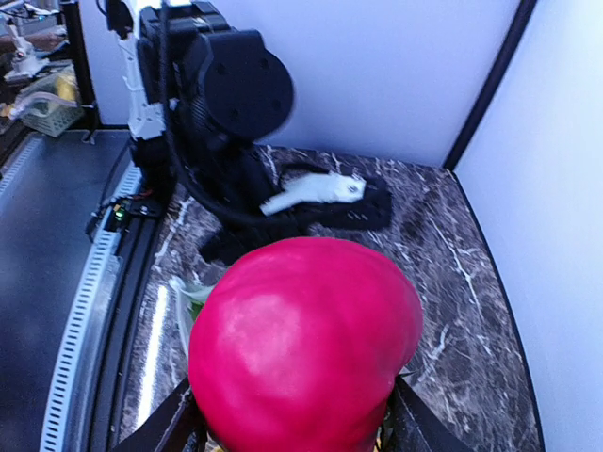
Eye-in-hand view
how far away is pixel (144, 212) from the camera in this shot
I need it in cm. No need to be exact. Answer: 58 cm, roughly.
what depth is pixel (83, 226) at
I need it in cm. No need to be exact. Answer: About 55 cm.
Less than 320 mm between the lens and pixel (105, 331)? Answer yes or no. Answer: no
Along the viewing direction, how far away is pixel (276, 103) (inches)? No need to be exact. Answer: 7 in, roughly.
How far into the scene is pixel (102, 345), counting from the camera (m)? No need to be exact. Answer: Estimated at 0.42 m.
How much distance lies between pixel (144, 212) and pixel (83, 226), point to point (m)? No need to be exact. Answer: About 0.13 m, straight-line.
